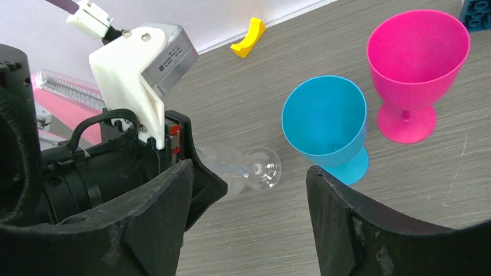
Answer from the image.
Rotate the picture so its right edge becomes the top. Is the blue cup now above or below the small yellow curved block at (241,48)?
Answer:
above
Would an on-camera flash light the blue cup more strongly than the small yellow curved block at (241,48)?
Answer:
yes
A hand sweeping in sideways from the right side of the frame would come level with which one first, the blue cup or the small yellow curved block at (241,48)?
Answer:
the blue cup
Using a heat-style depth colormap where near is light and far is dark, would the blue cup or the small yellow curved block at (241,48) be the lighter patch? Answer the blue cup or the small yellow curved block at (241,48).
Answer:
the blue cup
